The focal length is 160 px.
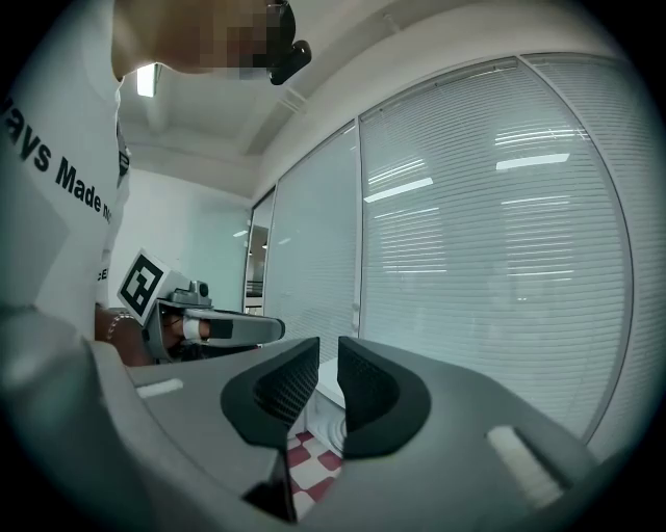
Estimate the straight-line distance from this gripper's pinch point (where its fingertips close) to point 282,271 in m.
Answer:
1.399

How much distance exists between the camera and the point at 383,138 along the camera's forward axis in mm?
802

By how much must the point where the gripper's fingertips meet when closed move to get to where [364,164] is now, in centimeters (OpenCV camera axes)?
(20.2, -68.0, 78.1)

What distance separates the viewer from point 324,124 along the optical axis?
4.041 feet

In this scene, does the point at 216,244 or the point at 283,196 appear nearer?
the point at 283,196

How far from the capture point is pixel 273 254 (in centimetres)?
163.7

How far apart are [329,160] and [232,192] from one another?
2.228 m

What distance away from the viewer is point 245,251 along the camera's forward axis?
98.48 inches

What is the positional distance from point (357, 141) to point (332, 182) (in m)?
0.345

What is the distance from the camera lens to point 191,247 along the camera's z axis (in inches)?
75.73

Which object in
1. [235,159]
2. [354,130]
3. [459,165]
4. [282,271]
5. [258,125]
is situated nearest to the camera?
[459,165]

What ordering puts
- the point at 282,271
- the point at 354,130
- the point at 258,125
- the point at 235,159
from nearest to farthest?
the point at 354,130, the point at 282,271, the point at 258,125, the point at 235,159

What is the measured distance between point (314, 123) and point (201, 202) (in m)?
2.093

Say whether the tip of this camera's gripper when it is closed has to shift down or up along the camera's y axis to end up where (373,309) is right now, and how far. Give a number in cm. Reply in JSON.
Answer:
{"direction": "down", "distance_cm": 16.7}

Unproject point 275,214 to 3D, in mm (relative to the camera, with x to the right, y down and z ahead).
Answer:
(-686, -578, 1735)

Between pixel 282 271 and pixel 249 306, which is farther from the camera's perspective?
pixel 249 306

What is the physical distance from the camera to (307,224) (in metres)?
1.213

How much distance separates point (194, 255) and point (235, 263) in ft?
2.237

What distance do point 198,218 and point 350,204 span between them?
249.3 centimetres

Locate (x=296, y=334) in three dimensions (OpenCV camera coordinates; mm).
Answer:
(-298, 558, 1165)

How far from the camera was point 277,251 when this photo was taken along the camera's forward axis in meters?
1.560

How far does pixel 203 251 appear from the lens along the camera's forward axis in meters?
2.045

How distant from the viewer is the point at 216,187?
2205mm

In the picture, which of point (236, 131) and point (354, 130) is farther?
point (236, 131)

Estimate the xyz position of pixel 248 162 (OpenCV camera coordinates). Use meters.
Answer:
(-1.688, -2.001, 2.563)

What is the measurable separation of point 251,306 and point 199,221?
5.670ft

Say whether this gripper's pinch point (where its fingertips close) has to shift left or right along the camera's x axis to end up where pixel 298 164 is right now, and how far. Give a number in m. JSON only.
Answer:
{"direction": "left", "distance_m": 0.376}
